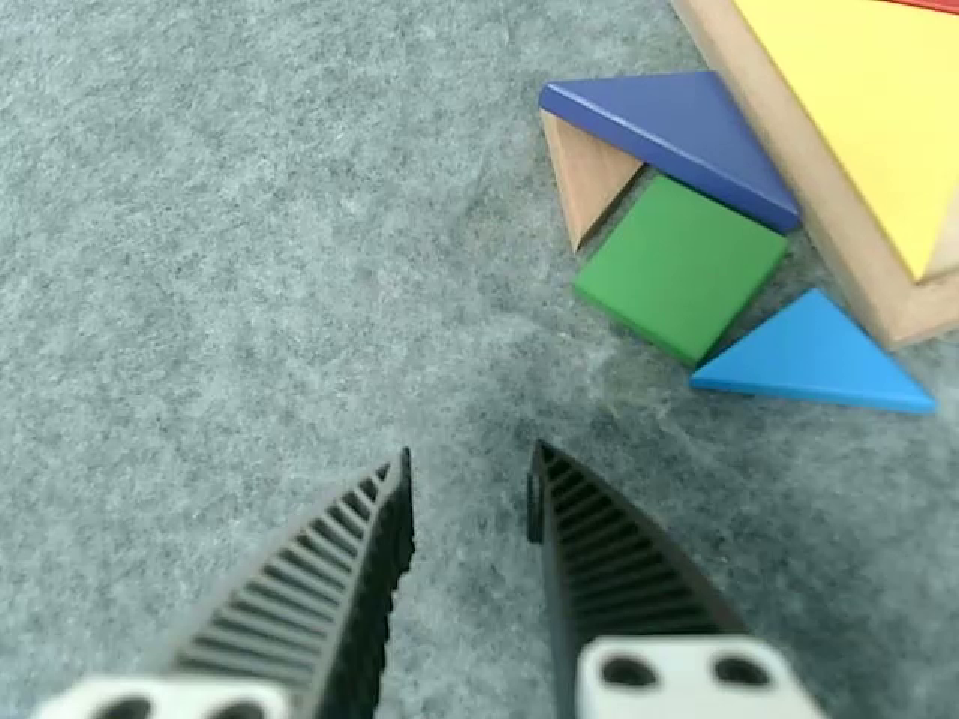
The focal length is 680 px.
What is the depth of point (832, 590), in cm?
13.1
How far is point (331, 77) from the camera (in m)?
0.20
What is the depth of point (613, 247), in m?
0.15
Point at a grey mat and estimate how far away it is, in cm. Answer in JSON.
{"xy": [227, 225], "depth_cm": 18.6}
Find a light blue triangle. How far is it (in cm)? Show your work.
Position in the image: (817, 358)
Opposite edges: (812, 400), (824, 293)
Size in the image = √((824 - 812)² + (400 - 293)²) = 108 px
Actual size ≈ 2.2 cm
Distance from the camera = focal length · actual size / size in the image = 680 · 2.2 / 108 = 13.9 cm
